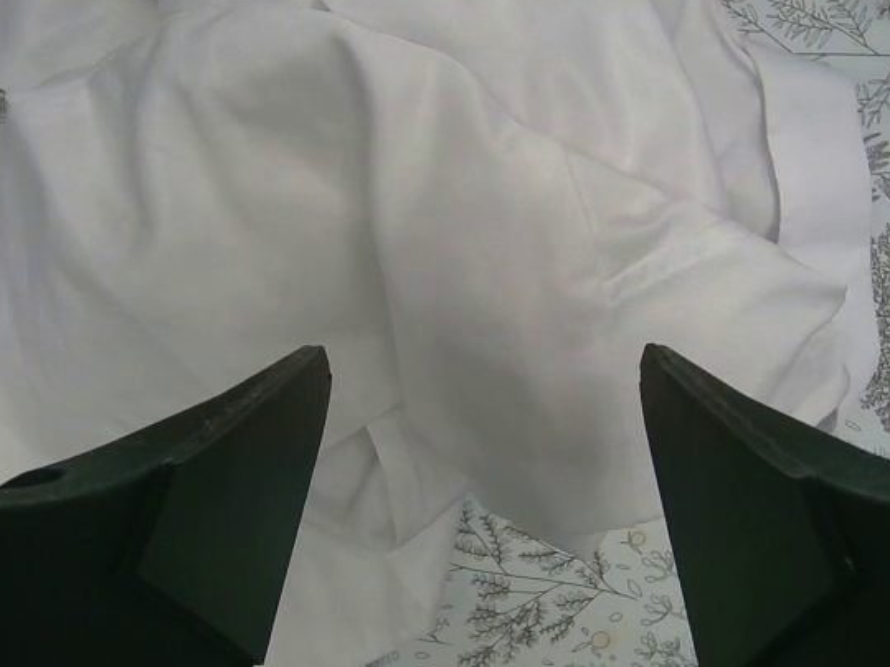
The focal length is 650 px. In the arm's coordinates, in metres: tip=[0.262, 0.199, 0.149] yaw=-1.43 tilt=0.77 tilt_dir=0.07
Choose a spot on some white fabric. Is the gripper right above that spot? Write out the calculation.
White fabric: at (449, 131)
Going straight down, the gripper lands at: (473, 320)
Gap right in the picture: about -0.007 m
Gap up in the picture: about 0.059 m
Picture right, in the arm's axes = (cos(yaw), sin(yaw)) = (cos(-1.43), sin(-1.43)) = (0.140, -0.990)
Picture up, in the arm's axes = (-sin(yaw), cos(yaw)) = (0.990, 0.140)
Move = gap right * picture right + gap up * picture up = -0.007 * (0.140, -0.990) + 0.059 * (0.990, 0.140) = (0.057, 0.015) m
Goal = tip + move = (0.262, 0.199) + (0.057, 0.015) = (0.319, 0.214) m
Length of the move = sqrt(0.057^2 + 0.015^2) = 0.059 m
Lined up (within 0.02 m)? 0.059 >= 0.02, so no
